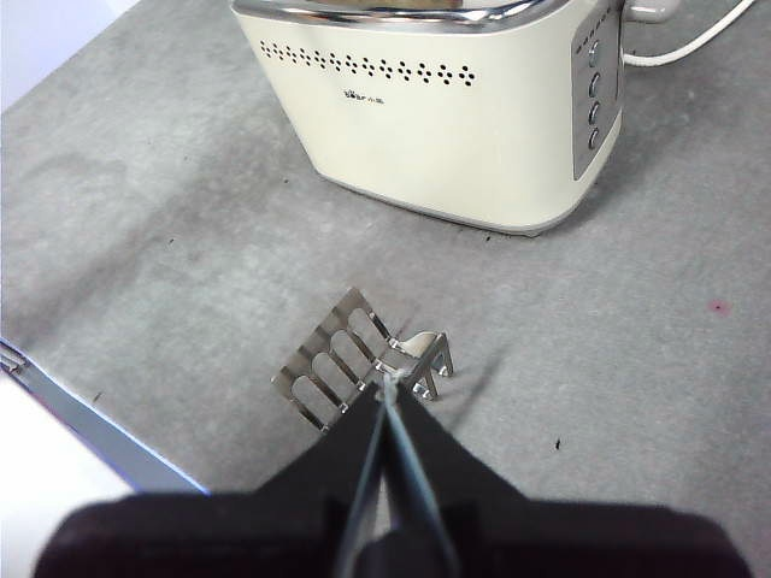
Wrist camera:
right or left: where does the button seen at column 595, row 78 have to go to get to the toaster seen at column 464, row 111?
left
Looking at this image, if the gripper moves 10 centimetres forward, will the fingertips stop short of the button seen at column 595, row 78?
yes
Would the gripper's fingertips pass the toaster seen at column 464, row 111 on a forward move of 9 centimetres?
no
